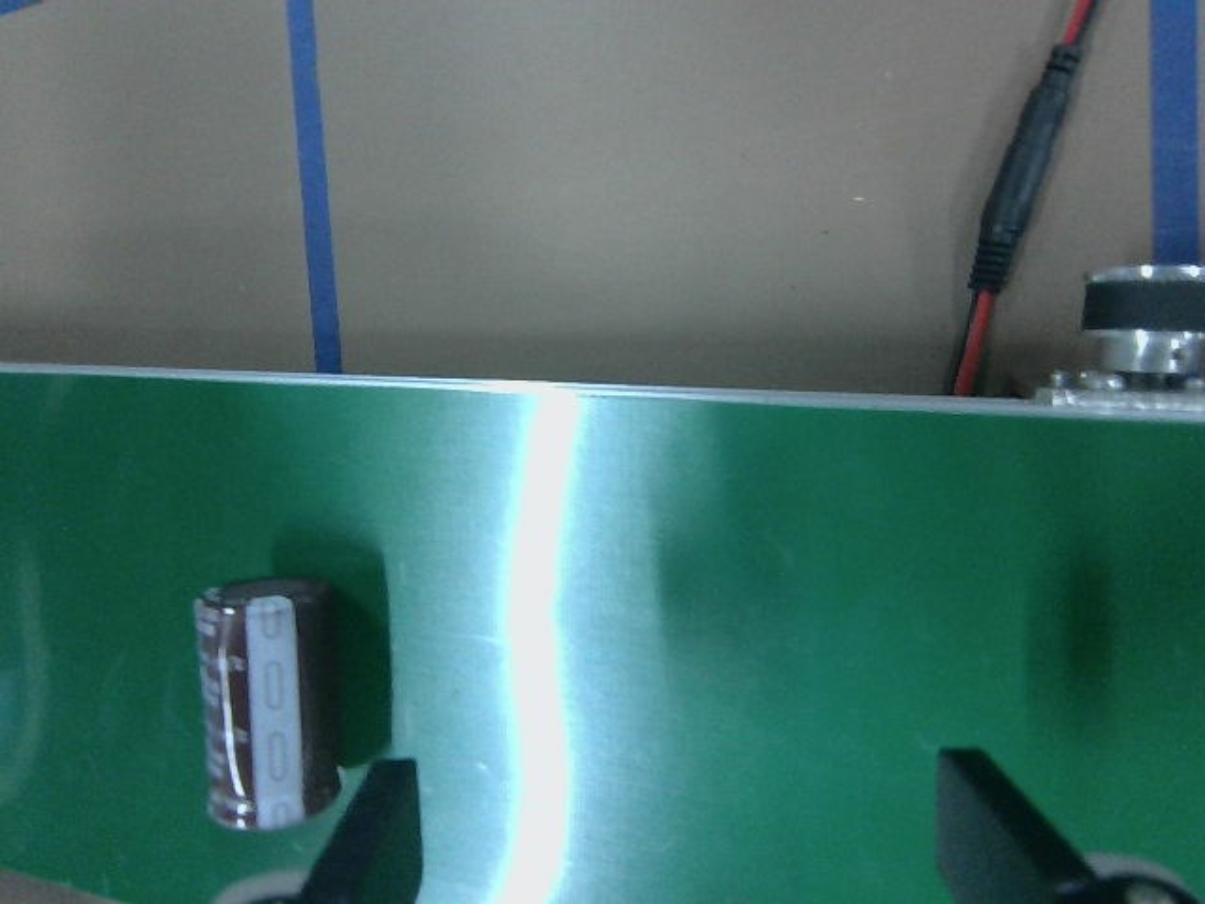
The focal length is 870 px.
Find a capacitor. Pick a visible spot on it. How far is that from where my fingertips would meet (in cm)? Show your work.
Where the fingertips would meet: at (672, 773), depth ≈ 16.0 cm
Capacitor: at (266, 631), depth ≈ 19.8 cm
Ahead = object depth − fingertip depth = 19.8 − 16.0 = 3.8 cm
Right of the fingertips ≈ -9.0 cm
Down from the fingertips ≈ -1.8 cm
Total distance = √(ahead² + right² + down²) = √(3.8² + (-9.0)² + (-1.8)²) = 9.9 cm
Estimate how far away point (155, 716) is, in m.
0.235
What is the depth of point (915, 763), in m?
0.174
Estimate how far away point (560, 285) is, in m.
0.260
